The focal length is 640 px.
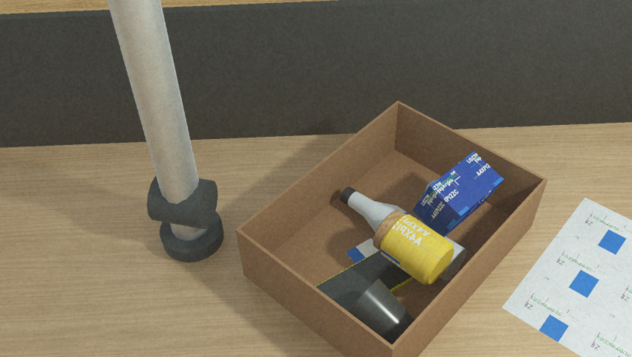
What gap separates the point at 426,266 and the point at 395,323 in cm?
9.5

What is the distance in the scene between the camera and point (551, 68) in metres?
1.32

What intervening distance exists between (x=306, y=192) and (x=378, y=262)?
16.7 centimetres

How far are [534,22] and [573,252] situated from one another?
0.47m

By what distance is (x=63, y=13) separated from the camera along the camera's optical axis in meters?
1.21

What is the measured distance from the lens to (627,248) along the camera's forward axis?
1060mm

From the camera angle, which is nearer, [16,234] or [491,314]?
[491,314]

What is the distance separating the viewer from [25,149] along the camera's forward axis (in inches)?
50.04

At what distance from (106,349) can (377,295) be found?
418mm

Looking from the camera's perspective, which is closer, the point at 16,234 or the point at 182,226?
the point at 182,226

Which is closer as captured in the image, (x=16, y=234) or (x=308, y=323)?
(x=308, y=323)

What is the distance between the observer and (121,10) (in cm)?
75.2

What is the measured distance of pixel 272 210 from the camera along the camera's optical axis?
1004mm

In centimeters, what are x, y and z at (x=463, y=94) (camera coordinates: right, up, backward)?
(31.8, 18.0, -136.7)

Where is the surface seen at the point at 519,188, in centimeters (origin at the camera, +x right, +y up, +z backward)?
(33.9, -1.7, -106.0)

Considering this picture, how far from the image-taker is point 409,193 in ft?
3.79

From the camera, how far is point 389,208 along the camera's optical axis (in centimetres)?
105.4
